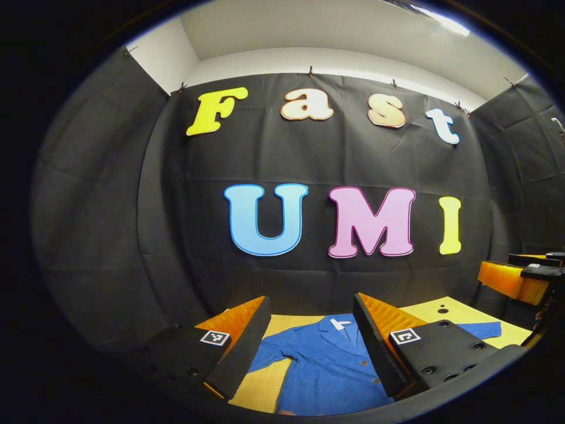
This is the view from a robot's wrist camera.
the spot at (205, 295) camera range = 0.787m.
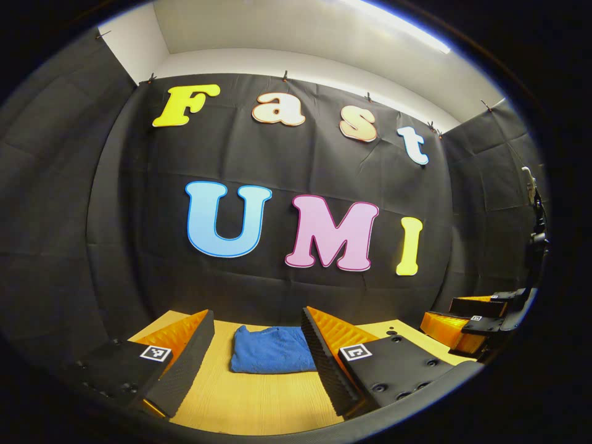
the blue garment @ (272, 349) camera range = 0.490m.
